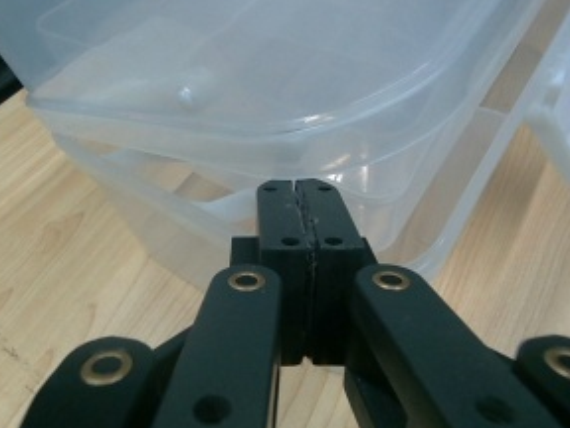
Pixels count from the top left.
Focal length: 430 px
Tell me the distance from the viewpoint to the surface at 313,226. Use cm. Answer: roughly 9.5 cm
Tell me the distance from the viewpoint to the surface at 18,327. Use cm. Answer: roughly 24.7 cm
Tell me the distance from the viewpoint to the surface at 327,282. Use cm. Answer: roughly 8.7 cm
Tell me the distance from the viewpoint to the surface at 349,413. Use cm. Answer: roughly 20.1 cm
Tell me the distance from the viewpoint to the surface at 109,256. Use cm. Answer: roughly 27.1 cm
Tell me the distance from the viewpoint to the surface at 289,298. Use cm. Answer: roughly 8.7 cm
